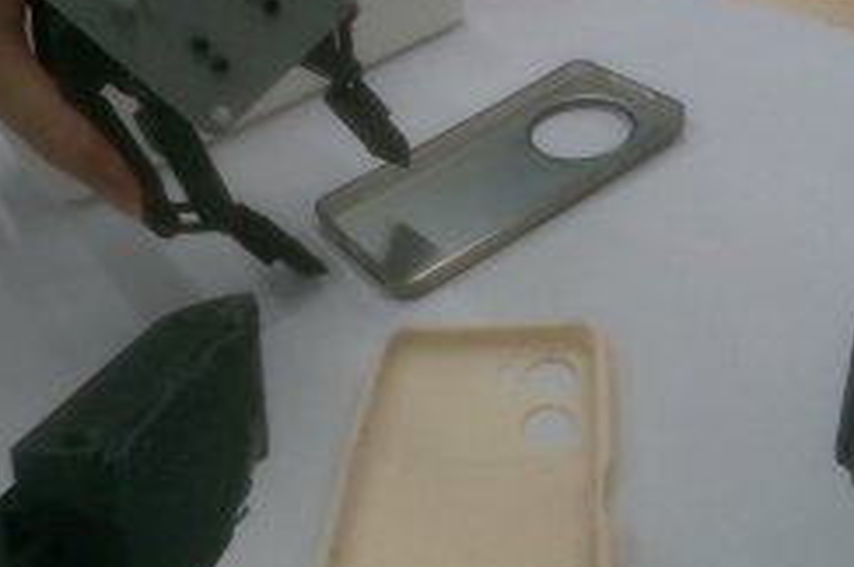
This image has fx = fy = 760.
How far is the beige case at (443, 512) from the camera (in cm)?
23.1
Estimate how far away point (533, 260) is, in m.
0.311
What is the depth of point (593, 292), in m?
0.293
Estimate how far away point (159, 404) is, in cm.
7.0
